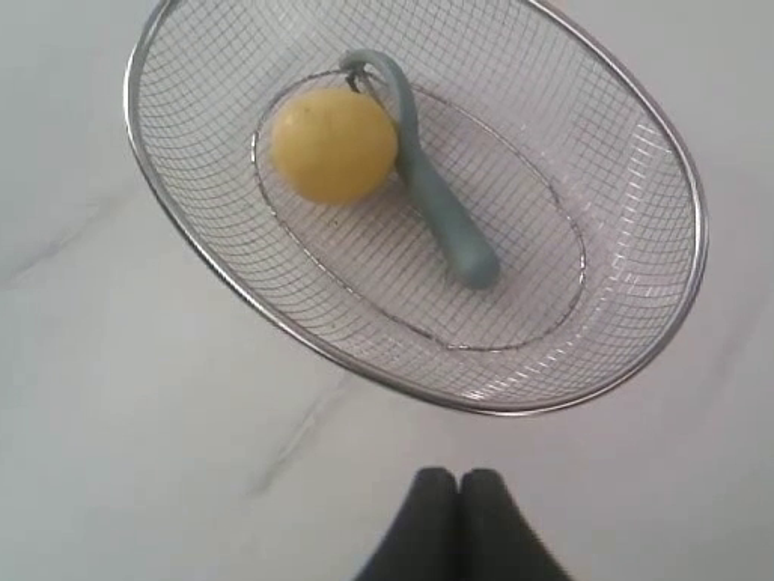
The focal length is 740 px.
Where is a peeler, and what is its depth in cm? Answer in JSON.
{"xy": [447, 228], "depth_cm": 40.3}
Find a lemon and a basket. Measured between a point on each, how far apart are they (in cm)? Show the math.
Lemon: at (333, 143), depth ≈ 34.5 cm
Basket: at (628, 348), depth ≈ 35.1 cm
Offset across the image ≈ 16.8 cm
Depth offset = 35.1 - 34.5 = 0.6 cm
Total distance = √(offset across the image² + depth offset²) = √(16.8² + 0.6²) = 16.8 cm
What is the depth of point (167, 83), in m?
0.402
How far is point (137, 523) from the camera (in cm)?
36.2
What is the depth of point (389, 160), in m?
0.370
